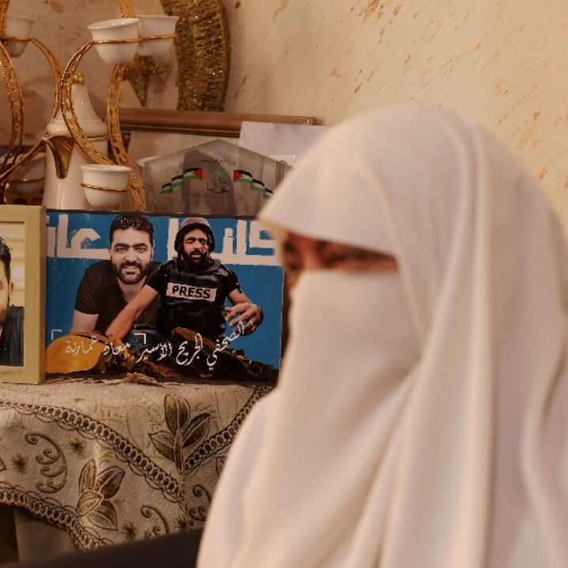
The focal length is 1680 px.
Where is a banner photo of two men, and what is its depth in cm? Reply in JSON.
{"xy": [162, 297], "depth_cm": 252.6}
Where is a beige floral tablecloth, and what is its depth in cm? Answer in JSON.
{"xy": [21, 449], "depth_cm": 234.1}
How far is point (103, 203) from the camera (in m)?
2.600
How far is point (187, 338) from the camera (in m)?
2.524
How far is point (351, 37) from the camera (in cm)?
276.6
